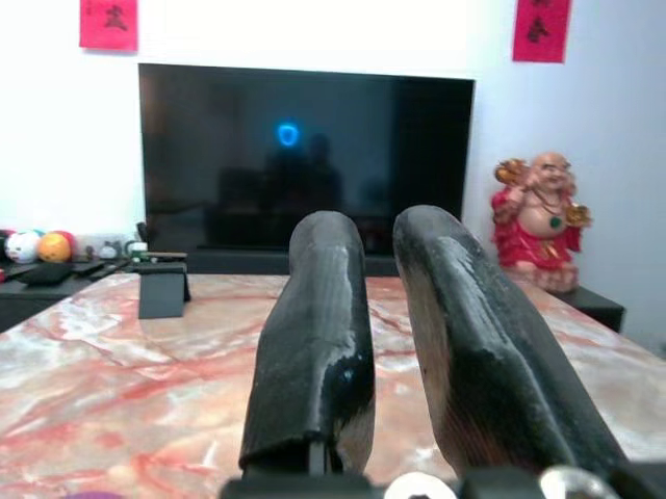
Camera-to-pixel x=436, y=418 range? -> The depth is 9 cm.
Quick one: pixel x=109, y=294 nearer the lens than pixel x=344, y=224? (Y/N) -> N
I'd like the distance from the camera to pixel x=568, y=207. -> That's 139 cm.
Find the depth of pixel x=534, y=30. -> Pixel x=534, y=30 sits about 142 cm away.
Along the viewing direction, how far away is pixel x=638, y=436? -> Roughly 39 cm.
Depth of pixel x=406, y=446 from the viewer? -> Close to 36 cm.
